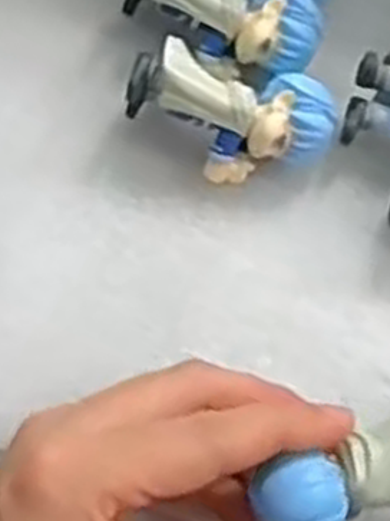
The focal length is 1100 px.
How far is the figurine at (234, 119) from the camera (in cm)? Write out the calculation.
Opposite edges: (126, 88), (329, 147)
Actual size ≈ 6.5 cm
Size in pixels = √((329 - 126)² + (147 - 88)²) = 211 px
Depth = focal length · actual size / size in pixels = 1100 · 6.5 / 211 = 33.9 cm
